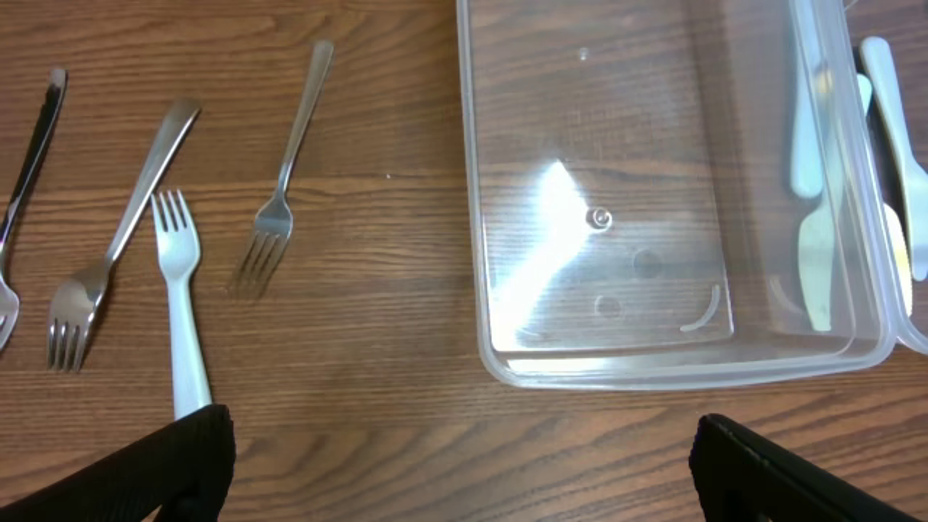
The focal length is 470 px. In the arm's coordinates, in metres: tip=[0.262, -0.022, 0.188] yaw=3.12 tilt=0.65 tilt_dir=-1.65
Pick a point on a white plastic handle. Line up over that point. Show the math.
White plastic handle: pixel (192, 384)
Going straight down, the gripper lands at: (448, 379)
Error right in the image ≈ -0.152 m
Error up in the image ≈ -0.005 m
Image right, in the arm's axes = (cos(yaw), sin(yaw)) = (cos(3.12), sin(3.12)) = (-1.000, 0.022)
Image up, in the arm's axes = (-sin(yaw), cos(yaw)) = (-0.022, -1.000)
Move = error right · image right + error up · image up = -0.152 · (-1.000, 0.022) + (-0.005) · (-0.022, -1.000) = (0.152, 0.002) m
Target = tip + move = (0.262, -0.022) + (0.152, 0.002) = (0.414, -0.020) m
Distance to move = √(0.152² + 0.002²) = 0.152 m
Already lined up (within 0.02 m)? 0.152 ≥ 0.02, so no
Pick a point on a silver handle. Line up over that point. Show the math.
Silver handle: pixel (184, 109)
Going straight down, the gripper lands at: (448, 379)
Error right in the image ≈ -0.178 m
Error up in the image ≈ 0.172 m
Image right, in the arm's axes = (cos(yaw), sin(yaw)) = (cos(3.12), sin(3.12)) = (-1.000, 0.022)
Image up, in the arm's axes = (-sin(yaw), cos(yaw)) = (-0.022, -1.000)
Move = error right · image right + error up · image up = -0.178 · (-1.000, 0.022) + 0.172 · (-0.022, -1.000) = (0.174, -0.176) m
Target = tip + move = (0.262, -0.022) + (0.174, -0.176) = (0.436, -0.198) m
Distance to move = √(0.174² + (-0.176)²) = 0.247 m
Already lined up (within 0.02 m)? 0.247 ≥ 0.02, so no
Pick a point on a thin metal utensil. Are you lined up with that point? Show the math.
Thin metal utensil: pixel (268, 238)
Going straight down, the gripper lands at: (448, 379)
Error right in the image ≈ -0.116 m
Error up in the image ≈ 0.086 m
Image right, in the arm's axes = (cos(yaw), sin(yaw)) = (cos(3.12), sin(3.12)) = (-1.000, 0.022)
Image up, in the arm's axes = (-sin(yaw), cos(yaw)) = (-0.022, -1.000)
Move = error right · image right + error up · image up = -0.116 · (-1.000, 0.022) + 0.086 · (-0.022, -1.000) = (0.114, -0.089) m
Target = tip + move = (0.262, -0.022) + (0.114, -0.089) = (0.376, -0.111) m
Distance to move = √(0.114² + (-0.089)²) = 0.145 m
Lined up (within 0.02 m)? 0.145 ≥ 0.02, so no
